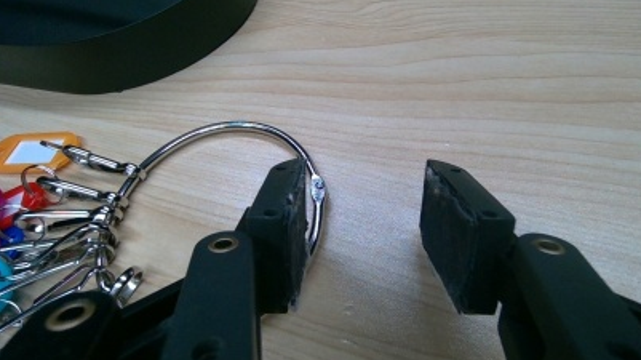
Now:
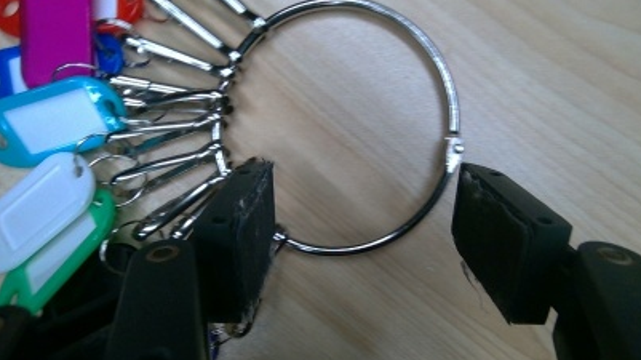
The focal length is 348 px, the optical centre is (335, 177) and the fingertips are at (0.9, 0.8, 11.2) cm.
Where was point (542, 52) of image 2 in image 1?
[370, 98]
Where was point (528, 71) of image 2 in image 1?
[364, 113]
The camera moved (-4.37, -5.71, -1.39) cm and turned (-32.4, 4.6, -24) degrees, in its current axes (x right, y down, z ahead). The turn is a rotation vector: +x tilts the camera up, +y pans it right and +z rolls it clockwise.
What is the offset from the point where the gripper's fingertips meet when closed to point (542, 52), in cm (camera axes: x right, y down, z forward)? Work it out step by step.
Match in image 1: (370, 98)
Lens distortion: small
Without the rotation = (370, 98) rotated by (32.4, -4.6, 24) degrees = (439, -136)
Parallax in y = -136 - 52 = -188 px
Pixels from centre = -136 - 177 = -313 px
Depth = (focal length · move down - pixels from centre · move ahead) / parallax = (348 · (-5.71) - (-313) · (-1.39)) / (-188) = (-1987.08 - 435.07) / (-188) = -2422.15 / (-188) = 12.9 cm
Right of the camera = (x - centre x) · depth / focal length = (542 - 335) · 12.9 / 348 = 7.7 cm
Down from the camera = (y - centre y) · depth / focal length = (52 - 177) · 12.9 / 348 = -4.6 cm
From the fingertips = (right, down, depth) - fingertips = (7.7, -4.6, 12.9) - (0.9, 0.8, 11.2) = (6.8, -5.4, 1.7) cm
Is that point where the fingertips would close? no
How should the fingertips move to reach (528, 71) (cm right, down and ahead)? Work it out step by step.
Match in image 1: (364, 113)
Lens distortion: small
Without the rotation = (364, 113) rotated by (32.4, -4.6, 24) degrees = (422, -116)
Parallax in y = -116 - 71 = -187 px
Pixels from centre = -116 - 177 = -293 px
Depth = (focal length · move down - pixels from centre · move ahead) / parallax = (348 · (-5.71) - (-293) · (-1.39)) / (-187) = (-1987.08 - 407.27) / (-187) = -2394.35 / (-187) = 12.8 cm
Right of the camera = (x - centre x) · depth / focal length = (528 - 335) · 12.8 / 348 = 7.1 cm
Down from the camera = (y - centre y) · depth / focal length = (71 - 177) · 12.8 / 348 = -3.9 cm
From the fingertips = (right, down, depth) - fingertips = (7.1, -3.9, 12.8) - (0.9, 0.8, 11.2) = (6.2, -4.7, 1.6) cm
Is that point where the fingertips would close? no
